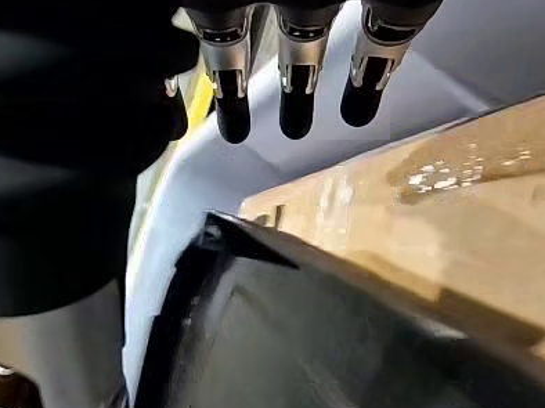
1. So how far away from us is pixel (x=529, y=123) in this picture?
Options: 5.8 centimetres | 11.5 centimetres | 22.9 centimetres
11.5 centimetres
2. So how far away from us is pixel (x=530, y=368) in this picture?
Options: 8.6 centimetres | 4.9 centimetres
8.6 centimetres
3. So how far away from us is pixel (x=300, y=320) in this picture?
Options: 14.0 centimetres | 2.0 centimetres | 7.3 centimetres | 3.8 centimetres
14.0 centimetres
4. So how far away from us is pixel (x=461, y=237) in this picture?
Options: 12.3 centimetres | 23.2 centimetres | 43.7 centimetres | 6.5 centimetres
12.3 centimetres
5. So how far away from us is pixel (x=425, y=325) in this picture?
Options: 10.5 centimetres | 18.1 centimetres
10.5 centimetres
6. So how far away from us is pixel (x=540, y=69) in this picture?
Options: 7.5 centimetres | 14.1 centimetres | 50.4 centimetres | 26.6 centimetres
14.1 centimetres
